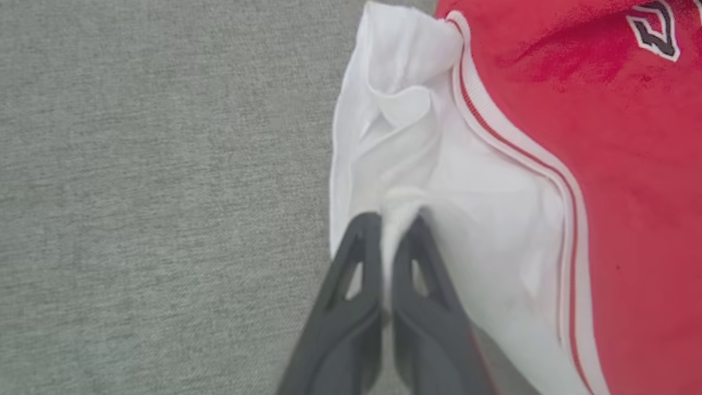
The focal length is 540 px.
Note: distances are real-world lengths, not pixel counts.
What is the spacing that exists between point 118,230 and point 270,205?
0.048m

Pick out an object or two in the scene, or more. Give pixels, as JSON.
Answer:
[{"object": "bunched sleeve cloth", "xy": [412, 130]}]

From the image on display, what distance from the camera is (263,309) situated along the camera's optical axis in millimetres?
173

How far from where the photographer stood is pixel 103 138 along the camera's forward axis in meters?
0.193

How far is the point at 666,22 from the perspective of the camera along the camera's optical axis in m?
0.225

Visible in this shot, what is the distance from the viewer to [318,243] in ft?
0.594

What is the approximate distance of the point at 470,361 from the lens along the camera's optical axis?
68 millimetres

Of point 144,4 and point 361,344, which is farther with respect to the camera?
point 144,4

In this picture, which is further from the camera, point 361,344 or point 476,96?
point 476,96

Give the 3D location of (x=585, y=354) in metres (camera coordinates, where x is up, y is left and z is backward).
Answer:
(-0.049, -0.074, -0.161)

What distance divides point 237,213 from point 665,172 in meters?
0.161

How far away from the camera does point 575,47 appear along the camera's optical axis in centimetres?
21.7

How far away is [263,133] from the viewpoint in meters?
0.196

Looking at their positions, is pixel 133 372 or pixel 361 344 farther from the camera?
pixel 133 372

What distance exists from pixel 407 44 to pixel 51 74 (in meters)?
0.130

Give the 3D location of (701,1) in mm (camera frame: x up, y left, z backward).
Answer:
(92, -163, -230)

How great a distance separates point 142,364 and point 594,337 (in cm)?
14.0

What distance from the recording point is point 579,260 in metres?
0.170
